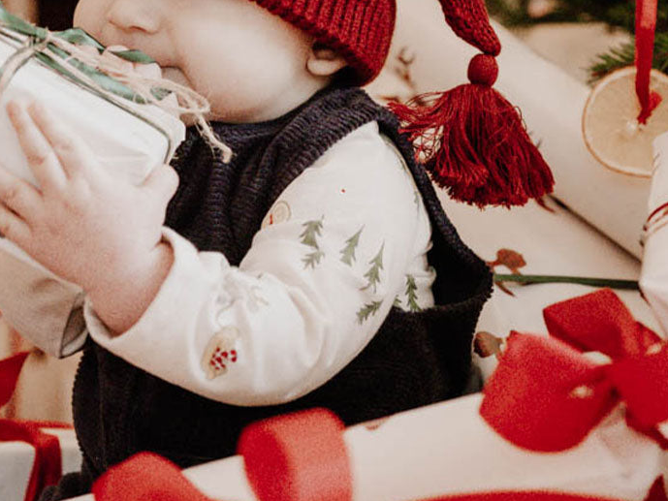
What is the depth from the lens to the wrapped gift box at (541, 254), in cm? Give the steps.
Edges: (440, 195), (658, 331)
Real size across the view ≈ 12.7 cm
Size in the image = √((658 - 440)² + (331 - 195)²) = 257 px
Focal length ≈ 3250 px
Distance from the camera = focal length × real size / size in the image = 3250 × 12.7 / 257 = 160.6 cm
